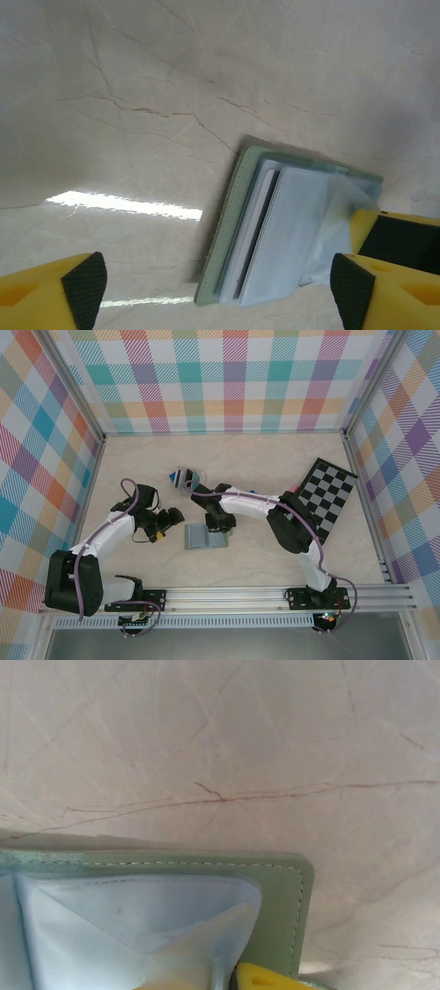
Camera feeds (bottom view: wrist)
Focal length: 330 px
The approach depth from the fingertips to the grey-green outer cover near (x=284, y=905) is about 7 millimeters.
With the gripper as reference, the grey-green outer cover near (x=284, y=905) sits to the right.
